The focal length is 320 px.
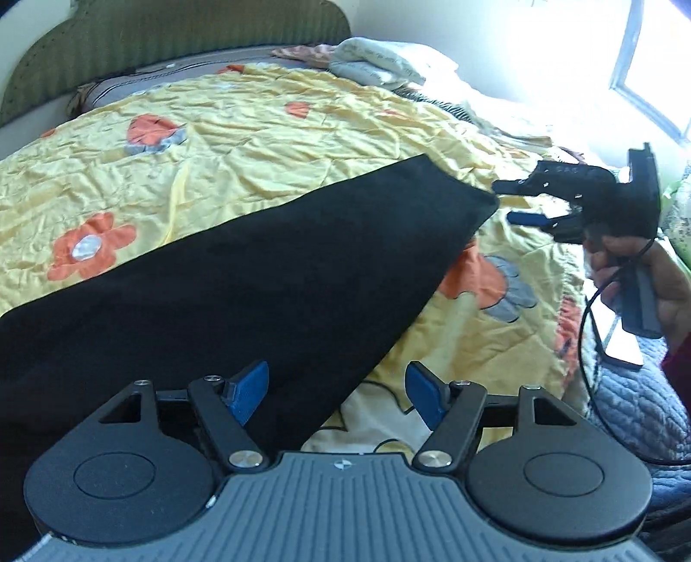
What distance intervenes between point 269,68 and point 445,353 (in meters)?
0.854

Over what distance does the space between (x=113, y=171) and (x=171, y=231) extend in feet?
0.583

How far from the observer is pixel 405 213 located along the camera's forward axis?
31.6cm

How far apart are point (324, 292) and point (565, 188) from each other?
9.28 inches

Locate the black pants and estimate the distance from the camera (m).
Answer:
(242,276), 0.232 m

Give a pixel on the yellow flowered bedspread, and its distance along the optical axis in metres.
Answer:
(259,126), 0.443 metres

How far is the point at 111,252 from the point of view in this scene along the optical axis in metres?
0.235

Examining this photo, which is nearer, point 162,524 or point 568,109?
point 162,524

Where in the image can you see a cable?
[580,346]

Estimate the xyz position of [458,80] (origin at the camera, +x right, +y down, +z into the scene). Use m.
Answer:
(0.441, -0.785, 0.963)

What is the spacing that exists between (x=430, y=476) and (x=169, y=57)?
1.681 m

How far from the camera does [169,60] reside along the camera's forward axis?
1.040m

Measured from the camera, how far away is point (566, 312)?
0.273m

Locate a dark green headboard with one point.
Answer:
[151,39]

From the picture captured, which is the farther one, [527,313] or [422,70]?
[422,70]

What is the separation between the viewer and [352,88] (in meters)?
0.727

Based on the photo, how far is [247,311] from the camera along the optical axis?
214mm

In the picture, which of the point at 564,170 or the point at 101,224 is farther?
the point at 101,224

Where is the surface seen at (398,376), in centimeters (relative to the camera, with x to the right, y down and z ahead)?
(3.8, 5.6, 20.3)

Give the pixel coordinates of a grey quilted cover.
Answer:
(639, 410)

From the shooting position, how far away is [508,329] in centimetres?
24.5

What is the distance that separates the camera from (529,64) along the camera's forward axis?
1.287m
